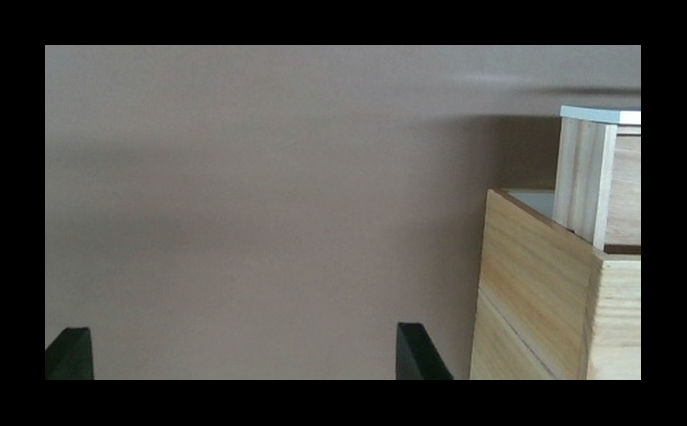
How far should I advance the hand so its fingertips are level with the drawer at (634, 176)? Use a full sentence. In the gripper's forward direction, the gap from the tips to the drawer at (634, 176) measures 26.1 centimetres.
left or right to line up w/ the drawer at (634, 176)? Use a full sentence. In this image, the drawer at (634, 176) sits on the gripper's right.
